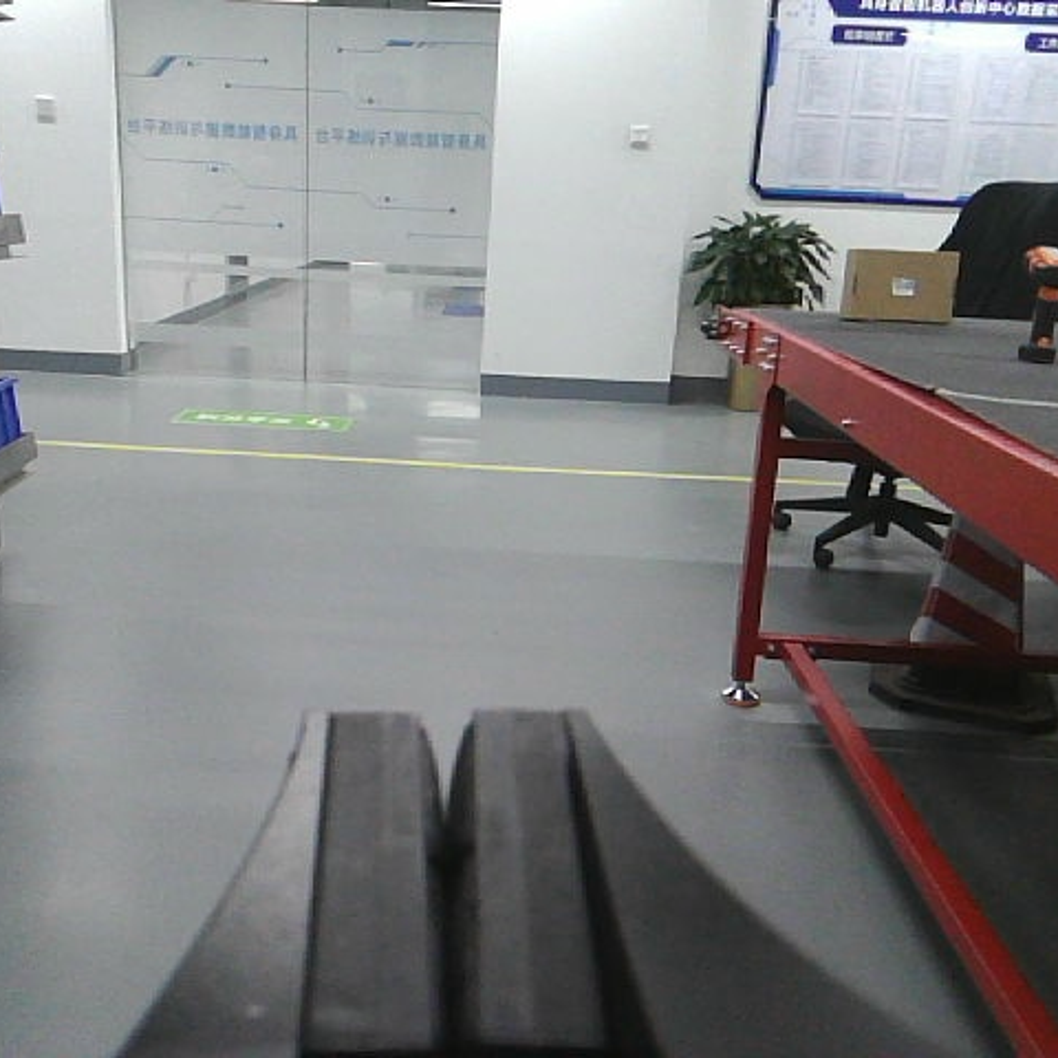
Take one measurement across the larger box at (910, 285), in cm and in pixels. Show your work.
Real span ≈ 22.7 cm
Edge pixels: (846, 283), (953, 287)
Span in the image = sqrt((953 - 846)^2 + (287 - 283)^2) = 107 px
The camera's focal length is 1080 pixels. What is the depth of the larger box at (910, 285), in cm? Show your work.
Distance from the camera = focal length * real span / span in the image = 1080 * 22.7 / 107 = 229.1 cm
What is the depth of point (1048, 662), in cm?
219.2
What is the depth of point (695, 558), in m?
3.155
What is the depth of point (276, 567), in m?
2.937
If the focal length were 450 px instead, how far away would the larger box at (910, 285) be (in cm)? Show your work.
Distance from the camera = focal length * real span / span in the image = 450 * 22.7 / 107 = 95.5 cm
